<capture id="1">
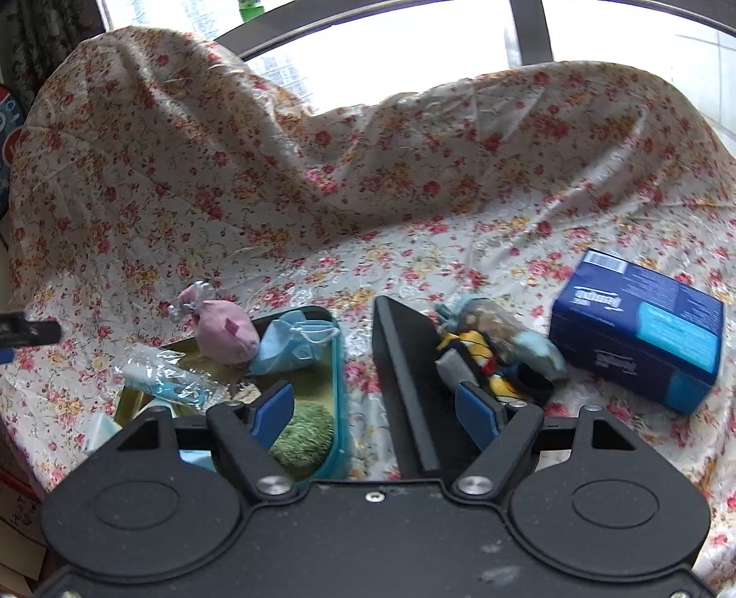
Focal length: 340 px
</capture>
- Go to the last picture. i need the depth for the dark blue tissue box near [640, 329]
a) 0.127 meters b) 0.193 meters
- b
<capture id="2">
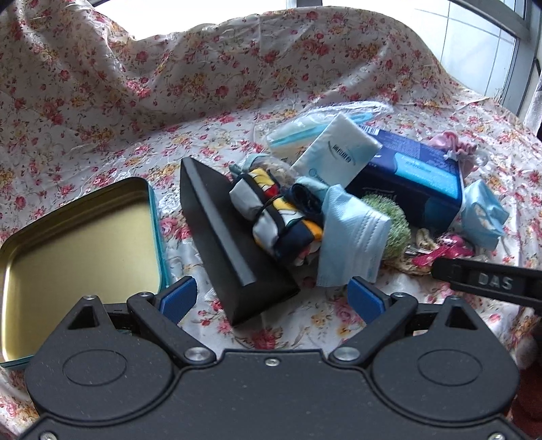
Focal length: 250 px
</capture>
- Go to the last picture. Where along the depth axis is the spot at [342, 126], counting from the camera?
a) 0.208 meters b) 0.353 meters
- a
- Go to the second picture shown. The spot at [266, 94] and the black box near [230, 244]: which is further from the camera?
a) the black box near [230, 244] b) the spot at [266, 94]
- b
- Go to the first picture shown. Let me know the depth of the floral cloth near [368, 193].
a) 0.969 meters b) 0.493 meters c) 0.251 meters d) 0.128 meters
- b
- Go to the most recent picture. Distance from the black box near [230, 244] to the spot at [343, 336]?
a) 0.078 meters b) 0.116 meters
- b
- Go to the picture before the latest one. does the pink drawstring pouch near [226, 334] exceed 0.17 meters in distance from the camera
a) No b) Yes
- b
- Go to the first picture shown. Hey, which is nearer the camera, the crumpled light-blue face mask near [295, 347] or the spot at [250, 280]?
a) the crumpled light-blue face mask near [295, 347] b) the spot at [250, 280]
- a
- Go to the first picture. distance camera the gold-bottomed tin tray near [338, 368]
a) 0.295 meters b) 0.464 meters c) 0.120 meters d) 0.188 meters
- a
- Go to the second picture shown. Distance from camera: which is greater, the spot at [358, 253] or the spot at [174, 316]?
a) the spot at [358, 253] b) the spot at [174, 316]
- a
